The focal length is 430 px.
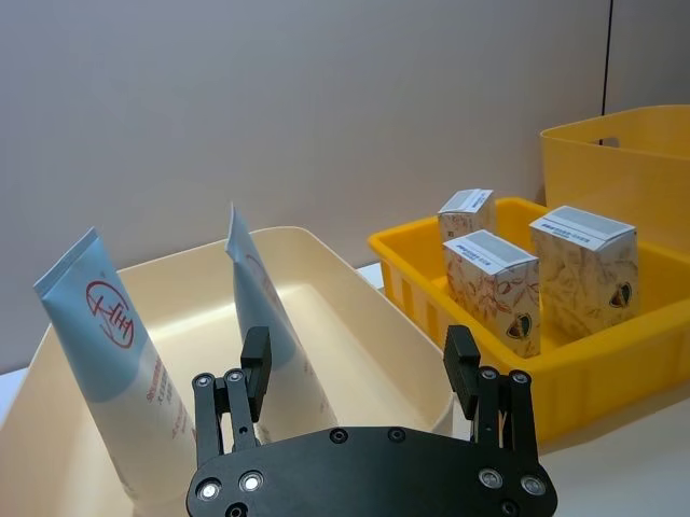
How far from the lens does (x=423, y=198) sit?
0.537m

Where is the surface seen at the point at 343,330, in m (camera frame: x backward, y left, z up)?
(-0.403, 0.001, -0.066)

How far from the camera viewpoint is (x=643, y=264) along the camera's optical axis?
32.5 cm

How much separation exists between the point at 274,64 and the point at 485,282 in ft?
1.004

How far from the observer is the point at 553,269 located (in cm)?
32.3

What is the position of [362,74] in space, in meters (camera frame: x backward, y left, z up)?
(-0.455, -0.020, 0.200)

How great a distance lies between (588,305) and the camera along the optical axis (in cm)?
30.5

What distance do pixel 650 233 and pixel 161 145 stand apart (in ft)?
1.598

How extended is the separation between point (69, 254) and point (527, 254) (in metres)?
0.258

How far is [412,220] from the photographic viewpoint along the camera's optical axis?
543mm

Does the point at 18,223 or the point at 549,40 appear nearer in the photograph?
the point at 18,223

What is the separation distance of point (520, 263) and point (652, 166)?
0.720 feet

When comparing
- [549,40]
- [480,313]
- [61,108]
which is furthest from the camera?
[549,40]

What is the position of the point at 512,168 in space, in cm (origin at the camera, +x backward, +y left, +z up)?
(-56.3, -22.4, 12.3)

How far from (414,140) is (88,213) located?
1.188 ft

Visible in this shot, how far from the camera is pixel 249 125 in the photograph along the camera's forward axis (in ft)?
1.440

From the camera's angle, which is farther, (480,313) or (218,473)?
(480,313)

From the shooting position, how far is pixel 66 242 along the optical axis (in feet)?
1.401

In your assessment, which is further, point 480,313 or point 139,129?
point 139,129

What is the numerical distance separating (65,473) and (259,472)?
0.810 feet

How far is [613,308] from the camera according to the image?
0.981ft

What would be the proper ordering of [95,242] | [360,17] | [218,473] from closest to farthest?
[218,473]
[95,242]
[360,17]

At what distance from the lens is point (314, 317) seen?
0.435 m
